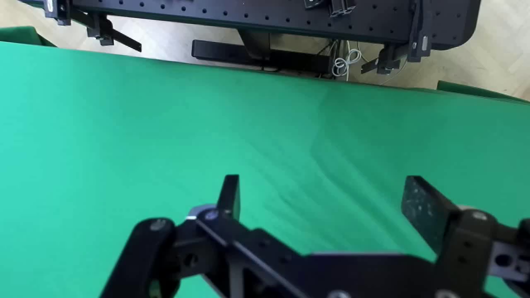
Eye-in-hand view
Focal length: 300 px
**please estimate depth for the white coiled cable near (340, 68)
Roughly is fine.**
About 1.29 meters

